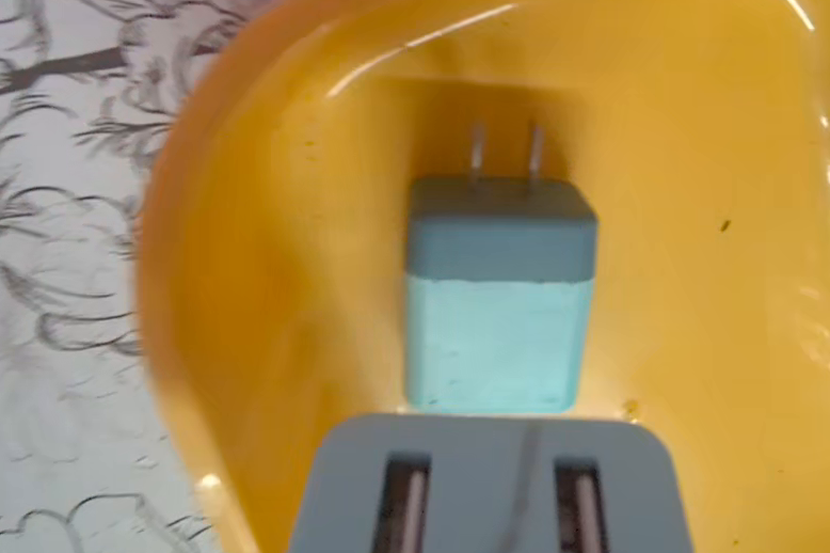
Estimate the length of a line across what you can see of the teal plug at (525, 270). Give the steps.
Real span ≈ 4.1 cm
Opposite edges: (405, 268), (594, 272)
Apparent span = sqrt((594 - 405)^2 + (272 - 268)^2) = 189 px
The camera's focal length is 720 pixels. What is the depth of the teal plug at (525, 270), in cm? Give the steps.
Distance from the camera = focal length * real span / apparent span = 720 * 4.1 / 189 = 15.6 cm
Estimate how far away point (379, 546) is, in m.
0.075
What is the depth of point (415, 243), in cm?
15.2
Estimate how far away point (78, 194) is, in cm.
16.5
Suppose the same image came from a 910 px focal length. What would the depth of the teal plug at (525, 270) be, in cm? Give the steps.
Distance from the camera = focal length * real span / apparent span = 910 * 4.1 / 189 = 19.7 cm
